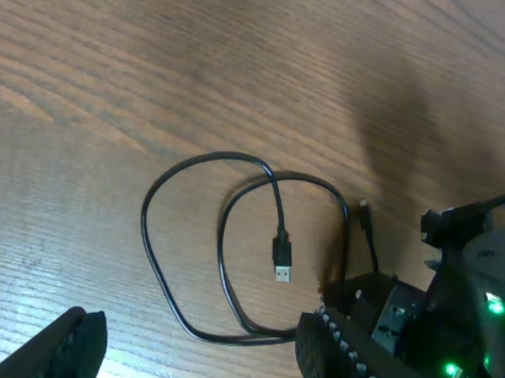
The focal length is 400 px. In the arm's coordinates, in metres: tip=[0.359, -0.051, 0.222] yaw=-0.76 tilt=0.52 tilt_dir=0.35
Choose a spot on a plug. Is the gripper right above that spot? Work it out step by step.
Plug: pixel (281, 244)
Going straight down, the gripper lands at: (132, 232)
Error right in the picture ~ 0.128 m
Error up in the picture ~ -0.012 m
Picture right, in the arm's axes = (cos(yaw), sin(yaw)) = (cos(-0.76), sin(-0.76)) = (0.725, -0.689)
Picture up, in the arm's axes = (-sin(yaw), cos(yaw)) = (0.689, 0.725)
Move = error right * picture right + error up * picture up = 0.128 * (0.725, -0.689) + (-0.012) * (0.689, 0.725) = (0.085, -0.097) m
Target = tip + move = (0.359, -0.051) + (0.085, -0.097) = (0.444, -0.148) m
Length of the move = sqrt(0.085**2 + (-0.097)**2) = 0.129 m
Lined up (within 0.02 m)? 0.129 >= 0.02, so no
